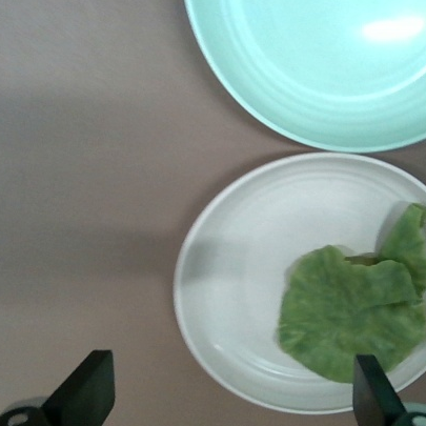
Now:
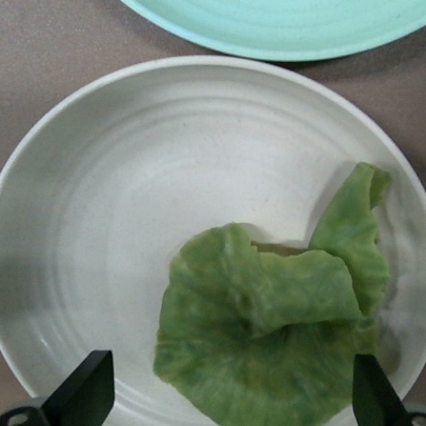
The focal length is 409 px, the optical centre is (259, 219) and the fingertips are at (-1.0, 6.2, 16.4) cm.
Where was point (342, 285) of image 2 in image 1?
[404, 280]
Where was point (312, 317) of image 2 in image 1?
[385, 301]
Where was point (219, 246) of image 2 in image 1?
[320, 261]
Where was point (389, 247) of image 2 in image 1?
out of view
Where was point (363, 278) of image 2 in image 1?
[417, 274]
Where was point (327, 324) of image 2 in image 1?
[393, 304]
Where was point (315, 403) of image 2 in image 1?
[386, 356]
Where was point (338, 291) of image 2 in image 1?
[402, 284]
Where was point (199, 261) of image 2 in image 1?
[307, 271]
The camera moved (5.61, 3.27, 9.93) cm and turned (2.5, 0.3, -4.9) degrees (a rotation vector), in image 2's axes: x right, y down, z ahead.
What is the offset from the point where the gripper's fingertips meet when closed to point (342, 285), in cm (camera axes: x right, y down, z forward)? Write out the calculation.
In image 1: (404, 280)
Lens distortion: small
Without the rotation = (404, 280) rotated by (-2.5, -0.3, 4.9) degrees = (396, 310)
Parallax in x = 396 - 342 = 54 px
Pixels from centre = 396 - 259 = 137 px
Depth = (focal length · move right - pixels from centre · move ahead) / parallax = (409 · 5.61 - 137 · 9.93) / 54 = (2294.49 - 1360.41) / 54 = 934.08 / 54 = 17.3 cm
Right of the camera = (x - centre x) · depth / focal length = (342 - 259) · 17.3 / 409 = 3.5 cm
Down from the camera = (y - centre y) · depth / focal length = (285 - 219) · 17.3 / 409 = 2.8 cm
Offset = (right, down, depth) - fingertips = (3.5, 2.8, 17.3) - (-1.0, 6.2, 16.4) = (4.5, -3.4, 0.9) cm
Between the fingers? no
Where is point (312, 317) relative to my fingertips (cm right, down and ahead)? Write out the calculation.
In image 1: (385, 301)
Lens distortion: small
Without the rotation = (385, 301) rotated by (-2.5, -0.3, 4.9) degrees = (376, 330)
Parallax in x = 376 - 312 = 64 px
Pixels from centre = 376 - 259 = 117 px
Depth = (focal length · move right - pixels from centre · move ahead) / parallax = (409 · 5.61 - 117 · 9.93) / 64 = (2294.49 - 1161.81) / 64 = 1132.68 / 64 = 17.7 cm
Right of the camera = (x - centre x) · depth / focal length = (312 - 259) · 17.7 / 409 = 2.3 cm
Down from the camera = (y - centre y) · depth / focal length = (317 - 219) · 17.7 / 409 = 4.2 cm
Offset = (right, down, depth) - fingertips = (2.3, 4.2, 17.7) - (-1.0, 6.2, 16.4) = (3.3, -2.0, 1.3) cm
Between the fingers? maybe
